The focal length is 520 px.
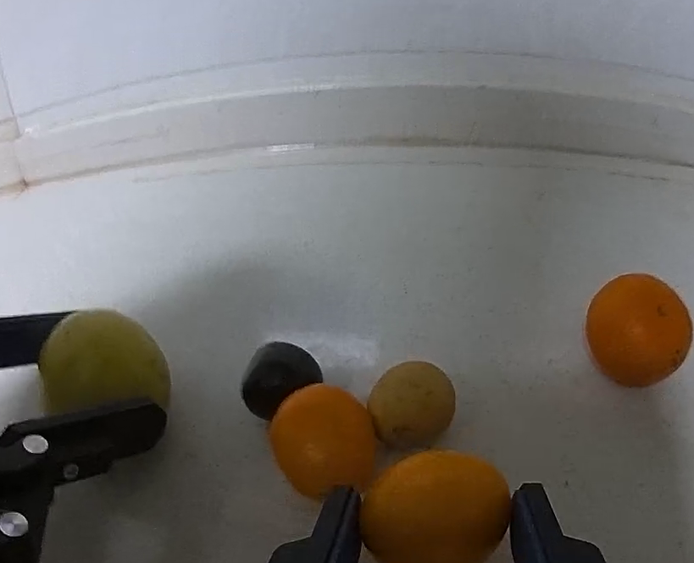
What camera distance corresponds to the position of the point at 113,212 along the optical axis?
31.9 cm

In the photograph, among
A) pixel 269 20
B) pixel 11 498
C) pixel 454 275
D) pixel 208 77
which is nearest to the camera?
pixel 11 498

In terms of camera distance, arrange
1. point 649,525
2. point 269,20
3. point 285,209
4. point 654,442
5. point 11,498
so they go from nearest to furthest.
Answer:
point 11,498 → point 649,525 → point 654,442 → point 285,209 → point 269,20

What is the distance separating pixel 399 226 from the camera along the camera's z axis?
261mm

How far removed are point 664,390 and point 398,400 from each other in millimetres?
101

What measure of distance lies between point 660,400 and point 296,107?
27.8cm

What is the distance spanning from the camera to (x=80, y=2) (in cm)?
31.1

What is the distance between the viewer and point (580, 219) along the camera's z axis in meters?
0.26

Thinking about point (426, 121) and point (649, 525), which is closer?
point (649, 525)

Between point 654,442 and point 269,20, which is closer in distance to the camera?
point 654,442

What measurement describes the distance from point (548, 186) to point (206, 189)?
20.7 centimetres

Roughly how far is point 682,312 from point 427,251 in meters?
0.12

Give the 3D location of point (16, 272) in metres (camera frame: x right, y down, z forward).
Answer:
(-0.211, -0.014, 0.284)

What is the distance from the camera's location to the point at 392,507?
10.3 centimetres

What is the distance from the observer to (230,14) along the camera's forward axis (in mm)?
313

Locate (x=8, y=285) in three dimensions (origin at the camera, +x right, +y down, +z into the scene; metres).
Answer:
(-0.211, -0.006, 0.274)

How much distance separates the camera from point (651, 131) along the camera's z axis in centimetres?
29.6

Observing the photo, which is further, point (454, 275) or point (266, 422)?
point (454, 275)

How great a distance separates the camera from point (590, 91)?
0.972 feet

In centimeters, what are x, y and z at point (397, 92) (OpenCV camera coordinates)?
(2.9, -12.2, 31.9)

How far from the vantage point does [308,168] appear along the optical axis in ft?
1.06

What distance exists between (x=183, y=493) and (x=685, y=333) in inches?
6.99

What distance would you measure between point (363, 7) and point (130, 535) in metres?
0.31
